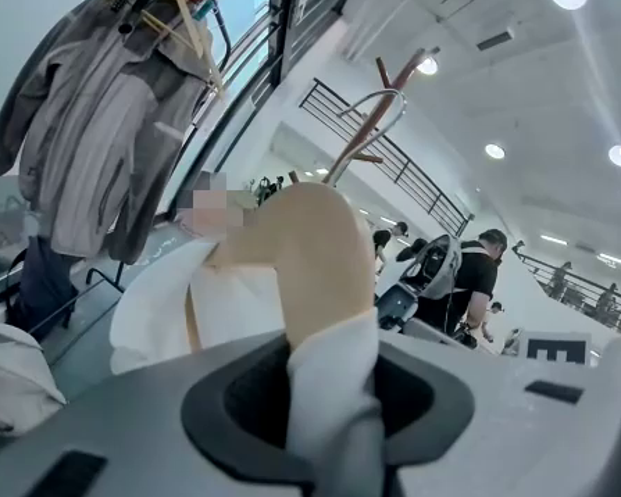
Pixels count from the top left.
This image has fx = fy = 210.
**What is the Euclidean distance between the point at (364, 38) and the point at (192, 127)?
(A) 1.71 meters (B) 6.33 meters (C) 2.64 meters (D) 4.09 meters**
D

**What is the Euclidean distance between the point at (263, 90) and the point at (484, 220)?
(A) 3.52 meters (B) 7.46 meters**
B

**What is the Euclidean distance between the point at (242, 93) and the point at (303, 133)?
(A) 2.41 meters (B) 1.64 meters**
A

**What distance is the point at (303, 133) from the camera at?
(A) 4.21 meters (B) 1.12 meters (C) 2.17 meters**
A

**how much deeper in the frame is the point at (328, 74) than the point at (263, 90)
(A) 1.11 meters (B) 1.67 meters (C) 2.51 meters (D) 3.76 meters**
A

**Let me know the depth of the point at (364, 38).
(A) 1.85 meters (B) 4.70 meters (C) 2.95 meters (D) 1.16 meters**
C

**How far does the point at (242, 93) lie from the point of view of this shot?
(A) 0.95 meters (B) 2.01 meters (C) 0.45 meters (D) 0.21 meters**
B

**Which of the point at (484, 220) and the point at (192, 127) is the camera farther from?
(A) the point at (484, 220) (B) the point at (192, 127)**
A

